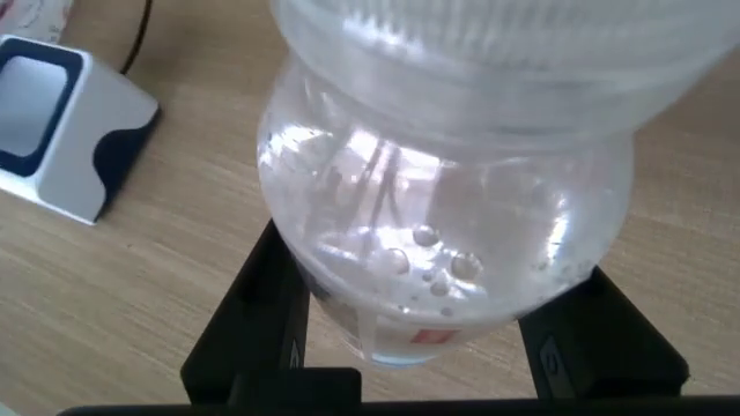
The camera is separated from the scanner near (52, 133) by 24.9 cm.
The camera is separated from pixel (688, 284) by 22.0 cm.
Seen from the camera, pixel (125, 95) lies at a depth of 28.3 cm.
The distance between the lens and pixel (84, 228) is 29.8 cm.
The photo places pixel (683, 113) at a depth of 25.5 cm.
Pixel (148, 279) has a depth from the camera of 27.4 cm.
